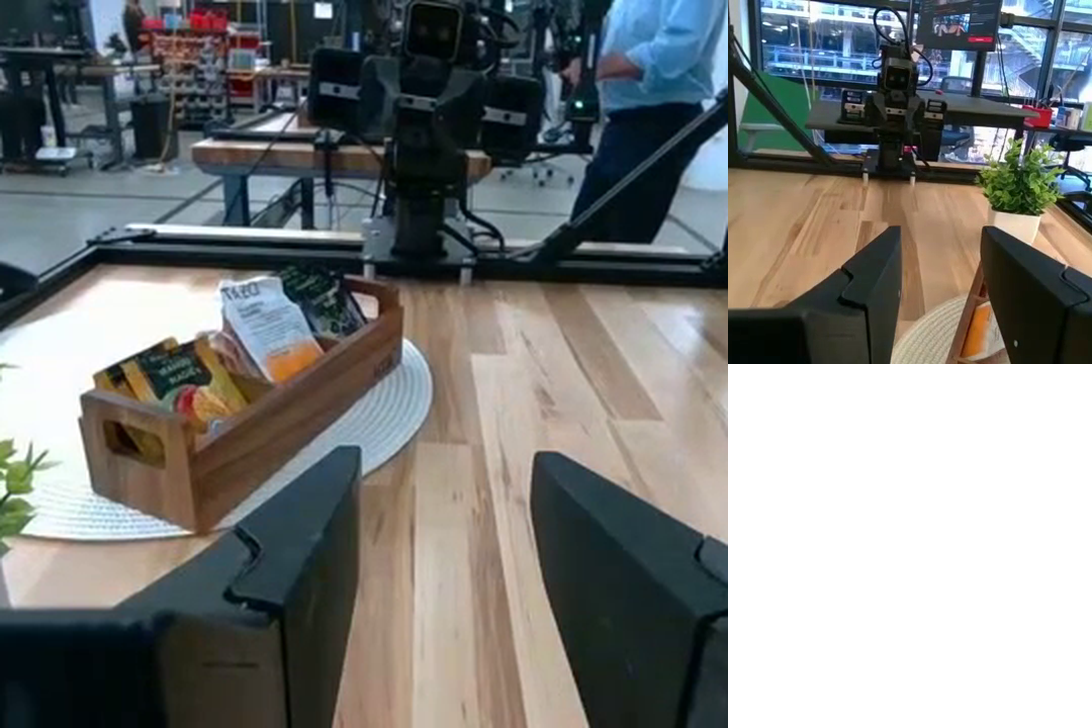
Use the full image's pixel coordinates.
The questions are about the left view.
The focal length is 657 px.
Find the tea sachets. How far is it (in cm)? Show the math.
Position in the image: (273, 322)
Edge pixels: (237, 281), (301, 371)
Span in the image = √((301 − 237)² + (371 − 281)²) = 110 px
Physical span ≈ 7.0 cm
Depth = focal length × physical span ÷ span in the image = 657 × 7.0 ÷ 110 = 41.8 cm
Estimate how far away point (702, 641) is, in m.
0.060
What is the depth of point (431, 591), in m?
0.311
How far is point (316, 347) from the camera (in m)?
0.447
